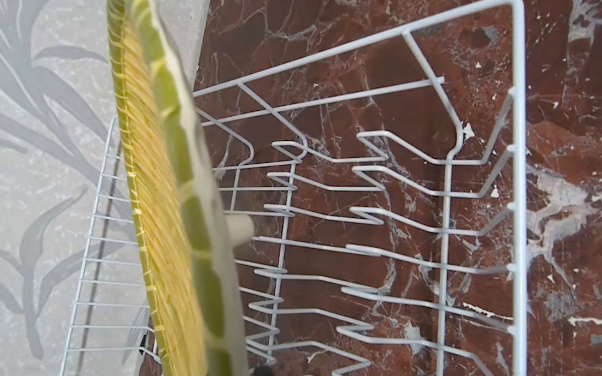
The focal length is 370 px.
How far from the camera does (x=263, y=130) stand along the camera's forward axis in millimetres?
454

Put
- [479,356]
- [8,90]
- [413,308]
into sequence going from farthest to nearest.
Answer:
[8,90], [413,308], [479,356]

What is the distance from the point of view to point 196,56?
24.32 inches

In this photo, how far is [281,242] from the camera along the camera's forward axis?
397 mm

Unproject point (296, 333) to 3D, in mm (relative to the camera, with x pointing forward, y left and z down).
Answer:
(366, 7, 132)

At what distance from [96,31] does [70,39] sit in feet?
0.137

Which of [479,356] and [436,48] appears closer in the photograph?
[479,356]

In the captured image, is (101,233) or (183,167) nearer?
(183,167)

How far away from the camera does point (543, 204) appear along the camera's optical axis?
0.917ft

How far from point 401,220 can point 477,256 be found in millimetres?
59

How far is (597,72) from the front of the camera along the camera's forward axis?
27.8 centimetres

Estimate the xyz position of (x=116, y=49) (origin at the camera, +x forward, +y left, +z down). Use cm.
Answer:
(12.6, 6.9, -4.8)

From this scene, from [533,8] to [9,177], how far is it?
0.556m

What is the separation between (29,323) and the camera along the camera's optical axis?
42.6cm

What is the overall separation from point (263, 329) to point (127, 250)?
0.866 ft

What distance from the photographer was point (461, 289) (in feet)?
0.972

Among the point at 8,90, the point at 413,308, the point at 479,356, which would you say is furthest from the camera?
the point at 8,90

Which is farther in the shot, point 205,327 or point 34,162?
point 34,162

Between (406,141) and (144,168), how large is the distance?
255mm

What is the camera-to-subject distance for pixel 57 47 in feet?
1.462

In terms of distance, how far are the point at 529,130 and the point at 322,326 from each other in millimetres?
223

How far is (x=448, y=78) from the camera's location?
336mm

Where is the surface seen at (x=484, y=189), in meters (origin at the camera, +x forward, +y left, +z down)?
(0.298, -0.131, 0.000)
